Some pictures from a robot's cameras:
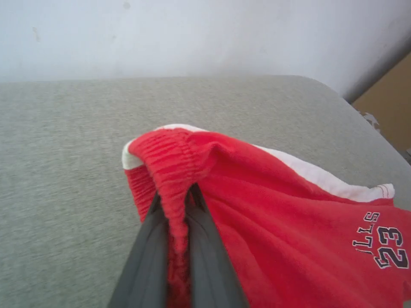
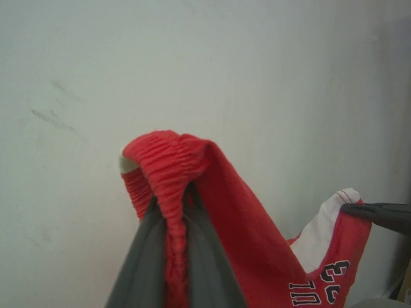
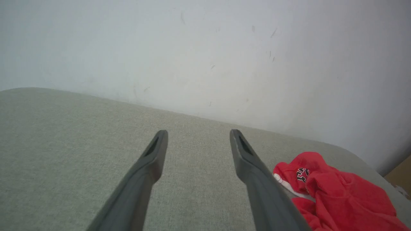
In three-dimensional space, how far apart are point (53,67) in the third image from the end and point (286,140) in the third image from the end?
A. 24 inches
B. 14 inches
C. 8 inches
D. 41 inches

B

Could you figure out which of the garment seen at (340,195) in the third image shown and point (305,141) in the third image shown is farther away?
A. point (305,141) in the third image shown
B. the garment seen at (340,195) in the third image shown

A

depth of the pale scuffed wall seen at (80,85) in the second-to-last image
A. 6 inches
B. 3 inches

A

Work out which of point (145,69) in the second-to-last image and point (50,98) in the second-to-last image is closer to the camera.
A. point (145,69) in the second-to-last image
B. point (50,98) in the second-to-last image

B

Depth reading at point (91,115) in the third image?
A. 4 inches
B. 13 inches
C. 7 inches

B

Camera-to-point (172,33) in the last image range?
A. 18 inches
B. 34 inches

A

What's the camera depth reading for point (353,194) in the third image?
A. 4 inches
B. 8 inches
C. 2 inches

B

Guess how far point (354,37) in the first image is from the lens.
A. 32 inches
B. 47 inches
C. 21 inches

C

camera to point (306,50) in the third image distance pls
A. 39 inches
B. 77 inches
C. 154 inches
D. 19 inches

D

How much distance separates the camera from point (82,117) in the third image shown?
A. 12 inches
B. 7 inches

A

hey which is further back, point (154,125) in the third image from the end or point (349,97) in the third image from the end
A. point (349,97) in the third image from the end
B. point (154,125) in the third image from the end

A

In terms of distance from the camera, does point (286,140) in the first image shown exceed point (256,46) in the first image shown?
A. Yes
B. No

B

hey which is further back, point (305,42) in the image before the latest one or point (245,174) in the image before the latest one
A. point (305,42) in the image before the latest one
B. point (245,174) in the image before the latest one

A

